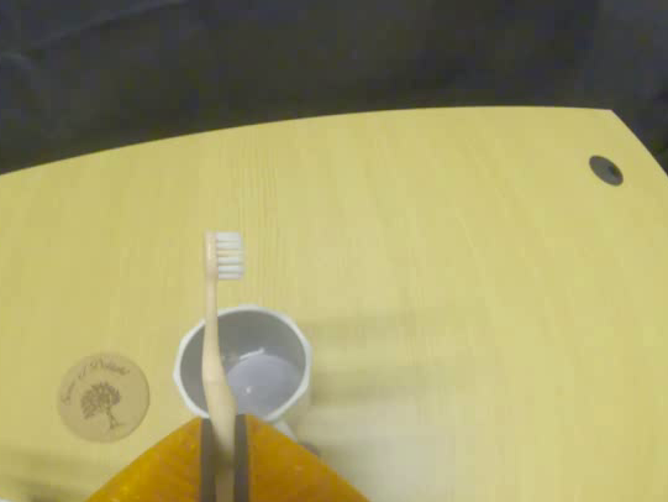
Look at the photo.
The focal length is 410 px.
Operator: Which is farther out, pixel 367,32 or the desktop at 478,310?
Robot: pixel 367,32
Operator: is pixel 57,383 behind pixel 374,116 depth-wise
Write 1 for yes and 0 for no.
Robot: 0
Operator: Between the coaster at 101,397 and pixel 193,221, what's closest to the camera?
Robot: the coaster at 101,397
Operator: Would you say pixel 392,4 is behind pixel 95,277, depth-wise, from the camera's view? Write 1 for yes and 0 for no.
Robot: 1
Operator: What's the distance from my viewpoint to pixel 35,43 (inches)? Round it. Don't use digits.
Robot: seventeen inches
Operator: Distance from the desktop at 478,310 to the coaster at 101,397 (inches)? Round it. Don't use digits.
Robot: thirteen inches
